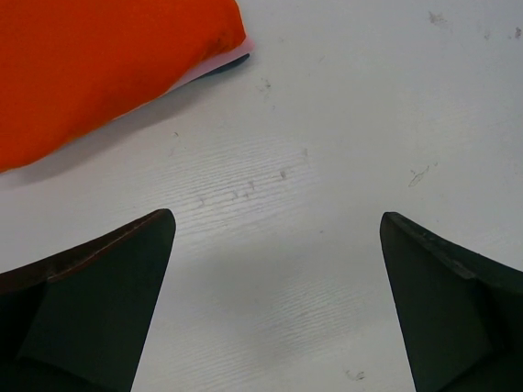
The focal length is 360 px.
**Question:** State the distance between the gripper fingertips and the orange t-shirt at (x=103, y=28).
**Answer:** ~206 mm

